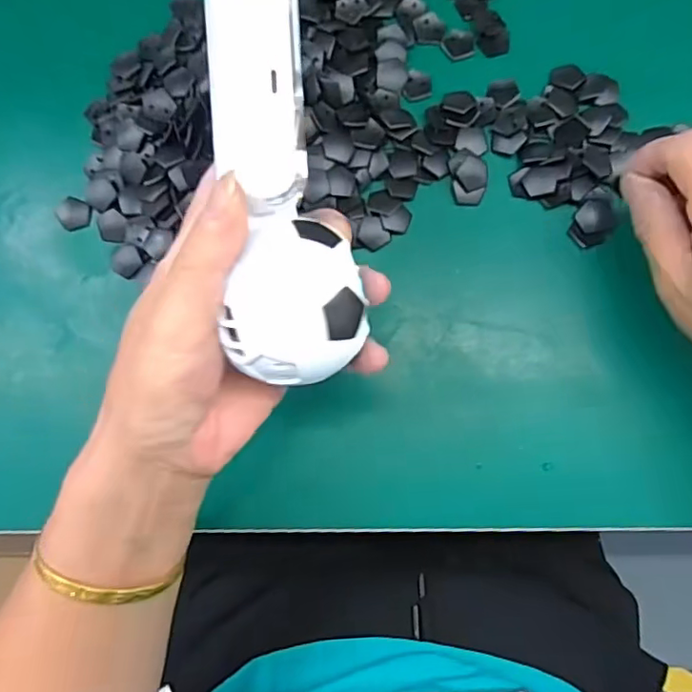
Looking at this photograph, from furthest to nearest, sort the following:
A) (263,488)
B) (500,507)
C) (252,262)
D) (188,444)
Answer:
(500,507)
(263,488)
(188,444)
(252,262)

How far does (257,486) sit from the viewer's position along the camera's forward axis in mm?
306

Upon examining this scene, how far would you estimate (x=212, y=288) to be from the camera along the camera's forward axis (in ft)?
0.62

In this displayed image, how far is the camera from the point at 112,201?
32.7 centimetres

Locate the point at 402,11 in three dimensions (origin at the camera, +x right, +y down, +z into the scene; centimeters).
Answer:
(3.4, -20.0, 34.0)

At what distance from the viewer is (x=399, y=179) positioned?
1.064ft

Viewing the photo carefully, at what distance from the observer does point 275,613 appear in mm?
375

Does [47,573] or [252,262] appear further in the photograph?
[47,573]

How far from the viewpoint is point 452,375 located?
0.31 metres

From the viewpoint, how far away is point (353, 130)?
0.32m

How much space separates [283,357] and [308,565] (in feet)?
0.79

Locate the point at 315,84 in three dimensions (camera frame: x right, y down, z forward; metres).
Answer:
(-0.017, -0.146, 0.318)

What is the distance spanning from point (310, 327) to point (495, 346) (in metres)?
0.15

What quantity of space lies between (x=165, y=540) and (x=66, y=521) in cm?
3.9

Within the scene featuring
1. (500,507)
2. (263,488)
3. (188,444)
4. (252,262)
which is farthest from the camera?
(500,507)

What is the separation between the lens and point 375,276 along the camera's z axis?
0.23m

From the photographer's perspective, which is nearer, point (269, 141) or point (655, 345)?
point (269, 141)

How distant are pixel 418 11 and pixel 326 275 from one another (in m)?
0.23

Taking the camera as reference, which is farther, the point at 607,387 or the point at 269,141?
the point at 607,387

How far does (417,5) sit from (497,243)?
0.15 meters

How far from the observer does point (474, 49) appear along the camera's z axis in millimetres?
336

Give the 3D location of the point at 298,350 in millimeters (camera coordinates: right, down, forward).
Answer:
(-16, 1, 198)

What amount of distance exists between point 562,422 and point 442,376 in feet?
0.25
